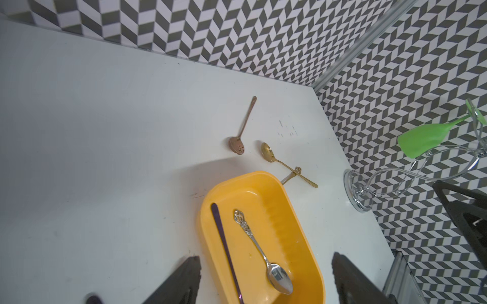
Question: Turned upside down, would this picture show the purple spoon located at (215, 211) on the gripper's right?
A. yes
B. no
Answer: A

Question: To close the horizontal gap between the purple spoon located at (215, 211) and the gripper by moving only the purple spoon located at (215, 211), should it be shifted left or right?
A. left
B. right
Answer: B

